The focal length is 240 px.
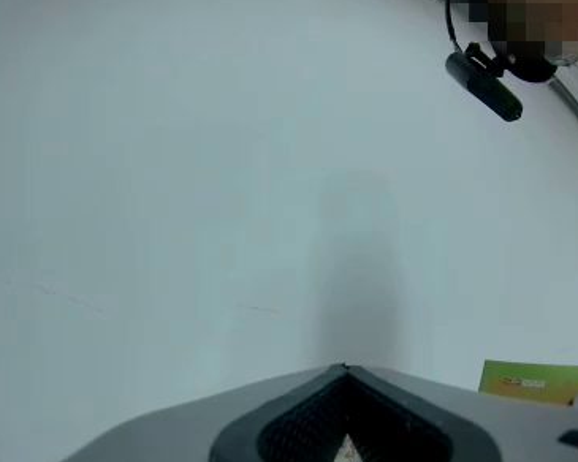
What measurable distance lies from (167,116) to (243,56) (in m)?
0.275

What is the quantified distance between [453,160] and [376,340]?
61.3cm

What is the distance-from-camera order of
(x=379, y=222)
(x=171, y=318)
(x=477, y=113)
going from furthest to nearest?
1. (x=477, y=113)
2. (x=379, y=222)
3. (x=171, y=318)

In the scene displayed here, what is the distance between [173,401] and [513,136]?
147.8 centimetres

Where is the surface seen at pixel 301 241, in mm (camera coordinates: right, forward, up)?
(28, 537, -23)

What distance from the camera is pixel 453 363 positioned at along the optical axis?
504 mm

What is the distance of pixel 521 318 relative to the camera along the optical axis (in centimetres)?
55.7

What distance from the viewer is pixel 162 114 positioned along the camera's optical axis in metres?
0.551

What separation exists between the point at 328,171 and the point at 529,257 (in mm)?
836

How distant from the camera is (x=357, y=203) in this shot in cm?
57.0

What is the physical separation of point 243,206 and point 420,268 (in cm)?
46.6

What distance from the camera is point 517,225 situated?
0.627 metres

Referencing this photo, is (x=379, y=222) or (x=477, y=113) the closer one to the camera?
(x=379, y=222)

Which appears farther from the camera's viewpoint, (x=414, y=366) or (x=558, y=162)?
(x=558, y=162)

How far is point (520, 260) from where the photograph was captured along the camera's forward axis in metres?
0.601

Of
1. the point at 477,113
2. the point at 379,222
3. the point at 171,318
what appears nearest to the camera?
the point at 171,318

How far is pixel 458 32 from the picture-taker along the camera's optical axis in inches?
32.47

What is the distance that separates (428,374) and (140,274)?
72.7 cm

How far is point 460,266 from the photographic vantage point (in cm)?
56.7

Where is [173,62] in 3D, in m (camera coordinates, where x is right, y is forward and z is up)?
(-0.337, 0.584, 0.458)

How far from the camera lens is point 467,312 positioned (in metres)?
0.540

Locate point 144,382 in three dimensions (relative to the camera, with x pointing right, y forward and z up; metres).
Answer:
(-0.317, 0.433, -0.305)

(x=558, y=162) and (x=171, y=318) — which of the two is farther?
(x=558, y=162)
